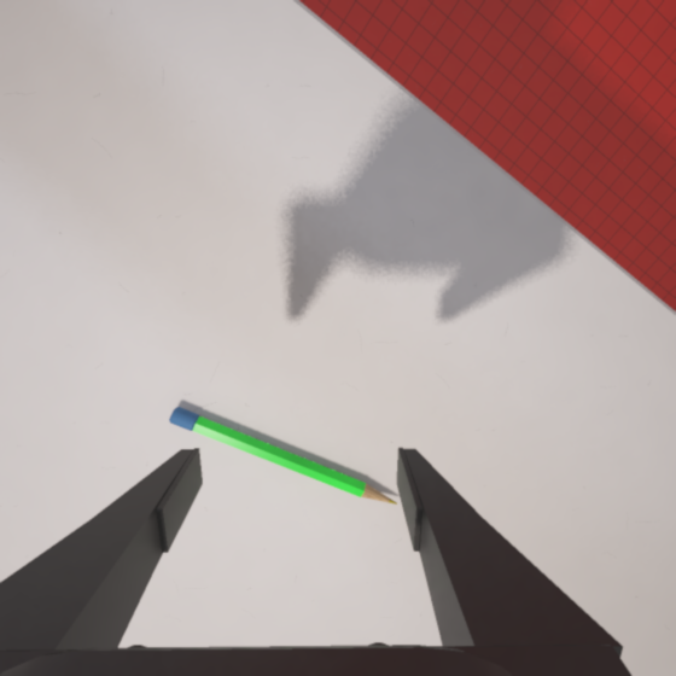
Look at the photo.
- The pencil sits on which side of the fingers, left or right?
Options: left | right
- left
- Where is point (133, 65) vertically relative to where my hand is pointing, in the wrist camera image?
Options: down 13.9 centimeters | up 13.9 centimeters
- up 13.9 centimeters
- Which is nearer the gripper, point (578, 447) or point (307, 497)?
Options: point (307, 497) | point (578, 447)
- point (307, 497)
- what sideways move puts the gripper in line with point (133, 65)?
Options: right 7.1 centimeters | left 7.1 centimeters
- left 7.1 centimeters
